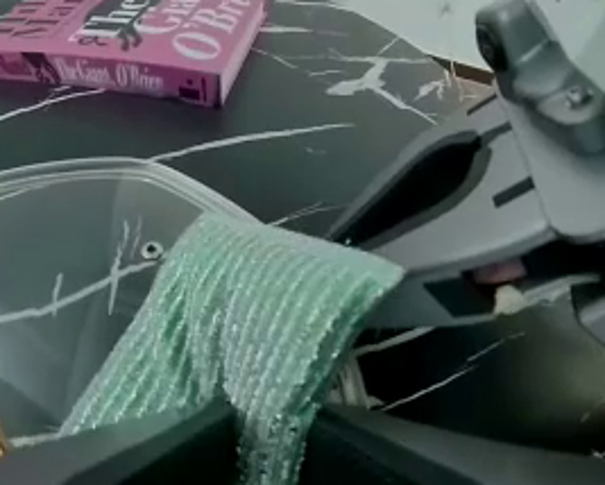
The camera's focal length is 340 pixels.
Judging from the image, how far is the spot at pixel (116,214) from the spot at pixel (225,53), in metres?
approximately 0.135m

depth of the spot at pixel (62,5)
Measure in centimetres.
approximately 22.9cm

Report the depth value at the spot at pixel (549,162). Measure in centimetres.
approximately 7.5cm

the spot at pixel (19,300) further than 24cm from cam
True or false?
false

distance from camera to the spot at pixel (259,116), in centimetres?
approximately 23.4cm

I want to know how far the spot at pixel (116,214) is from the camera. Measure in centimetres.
approximately 17.6cm

